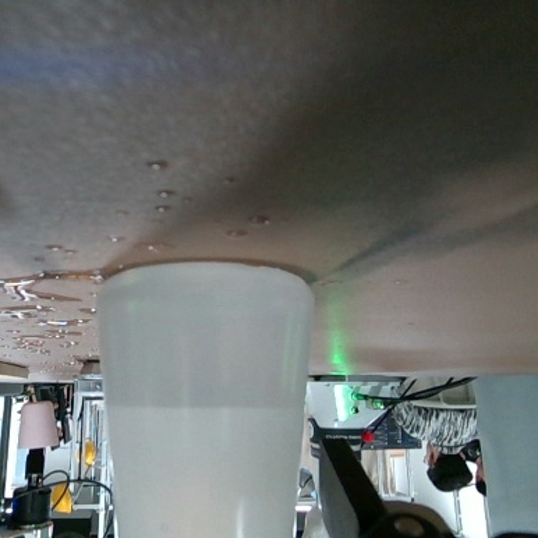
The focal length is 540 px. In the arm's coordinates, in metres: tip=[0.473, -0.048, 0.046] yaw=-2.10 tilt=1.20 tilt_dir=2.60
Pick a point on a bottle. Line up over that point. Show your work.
Bottle: pixel (201, 414)
Where the gripper would land: (166, 281)
Offset right in the image ≈ 0.011 m
Offset up in the image ≈ 0.020 m (measured in the arm's xy plane; from this camera angle, the point appears below the landing spot)
Image right, in the arm's axes = (cos(yaw), sin(yaw)) = (cos(-2.10), sin(-2.10)) = (-0.505, -0.863)
Image up, in the arm's axes = (-sin(yaw), cos(yaw)) = (0.863, -0.505)
Move = offset right × image right + offset up × image up = 0.011 × (-0.505, -0.863) + 0.020 × (0.863, -0.505) = (0.012, -0.020) m
Goal = tip + move = (0.473, -0.048) + (0.012, -0.020) = (0.485, -0.068) m
Length of the move = √(0.012² + (-0.020)²) = 0.023 m
Lined up before the move (within 0.02 m)? 0.023 ≥ 0.02, so no
